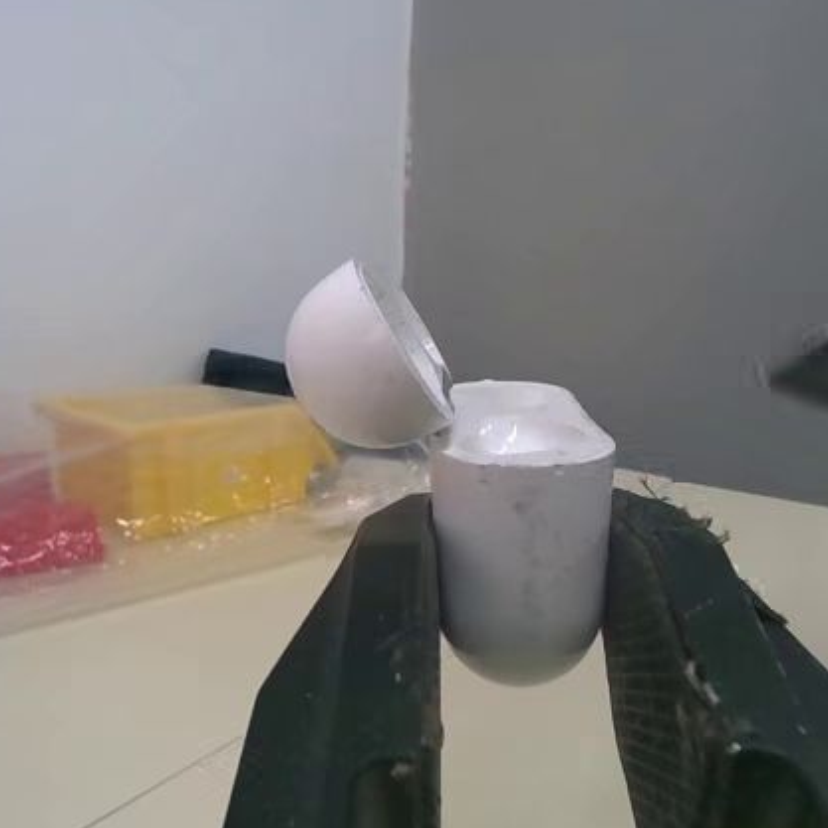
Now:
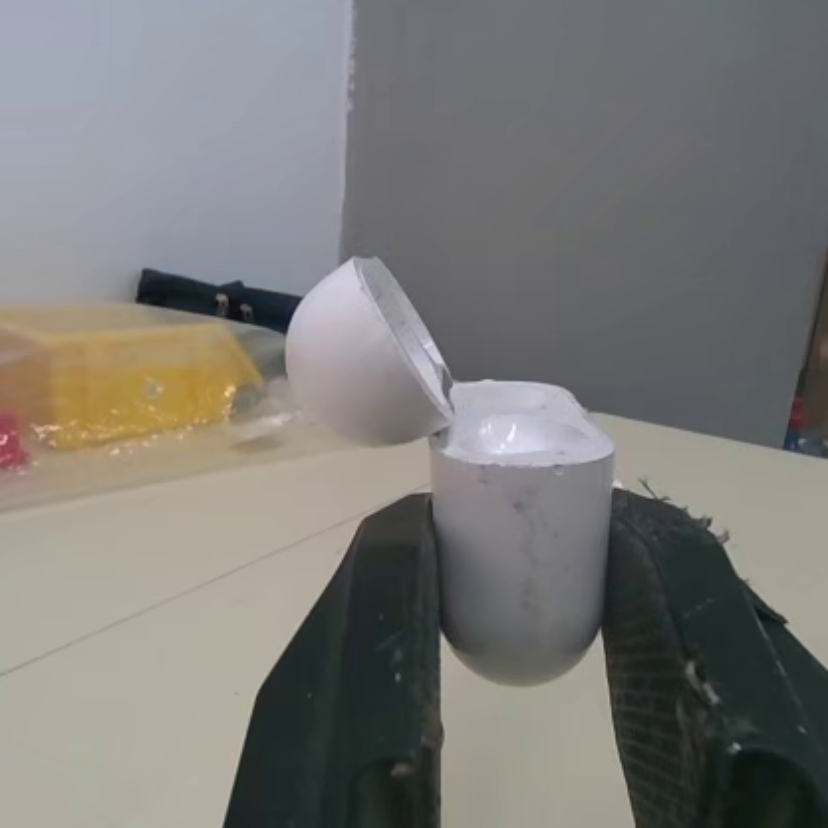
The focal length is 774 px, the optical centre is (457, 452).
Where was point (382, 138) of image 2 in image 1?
[432, 213]
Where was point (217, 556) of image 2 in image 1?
hidden
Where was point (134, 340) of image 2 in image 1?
[212, 427]
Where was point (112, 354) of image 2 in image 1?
[191, 442]
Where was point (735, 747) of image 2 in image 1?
on the gripper
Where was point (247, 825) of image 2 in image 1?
on the gripper
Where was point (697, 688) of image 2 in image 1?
on the gripper
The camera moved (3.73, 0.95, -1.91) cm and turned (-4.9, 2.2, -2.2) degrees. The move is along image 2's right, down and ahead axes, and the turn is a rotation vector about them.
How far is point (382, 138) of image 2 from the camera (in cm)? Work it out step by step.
In image 1: (432, 213)
Lens distortion: small
With the camera's turn undone = (432, 213) rotated by (4.9, -2.2, 2.2) degrees = (412, 136)
Disparity in x = 412 - 382 = 30 px
Pixels from centre = 412 - 457 = -45 px
Depth = (focal length * move right - pixels from centre * move ahead) / disparity = (774 * 3.73 - (-45) * (-1.91)) / 30 = (2887.02 - 85.95) / 30 = 2801.07 / 30 = 93.4 cm
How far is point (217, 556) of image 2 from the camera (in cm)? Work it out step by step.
In image 1: hidden, so can't triangulate
Depth ~ 37.5 cm
